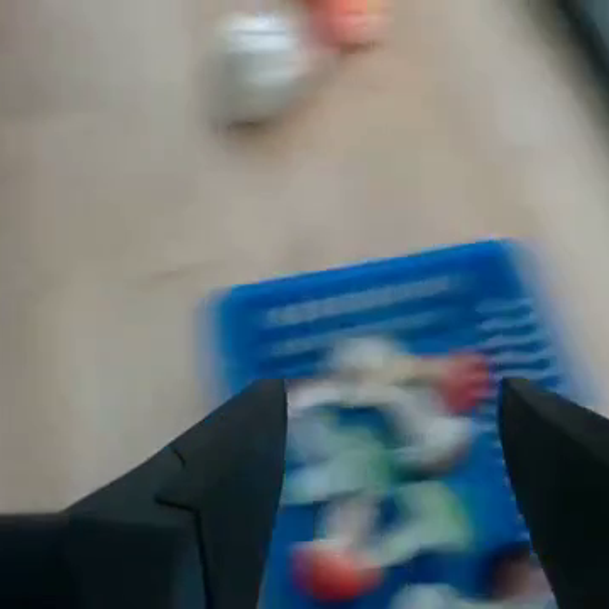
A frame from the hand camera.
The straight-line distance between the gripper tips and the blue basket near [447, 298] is 11 centimeters.
